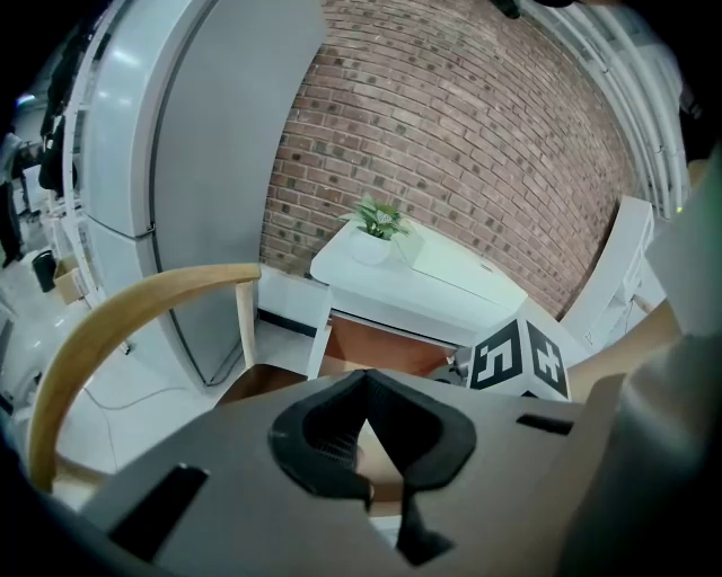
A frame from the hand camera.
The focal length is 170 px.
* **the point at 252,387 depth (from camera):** 12 in.
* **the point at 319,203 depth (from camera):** 28 in.
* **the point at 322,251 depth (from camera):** 9 in.
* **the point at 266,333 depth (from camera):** 36 in.
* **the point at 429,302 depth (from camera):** 8 in.
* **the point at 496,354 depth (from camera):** 4 in.
